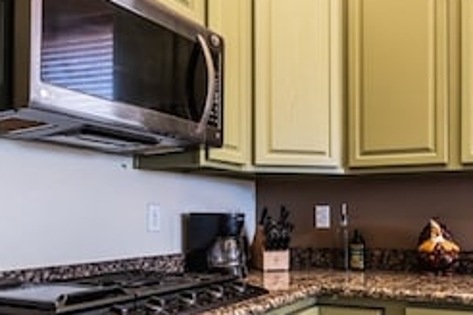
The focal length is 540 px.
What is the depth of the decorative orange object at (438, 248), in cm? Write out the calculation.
Endpoints: (435, 217), (435, 271)
True size ≈ 23.9 cm
Size in pixels = 271 - 217 = 54 px
Distance = focal length * true size / size in pixels = 540 * 23.9 / 54 = 239.0 cm
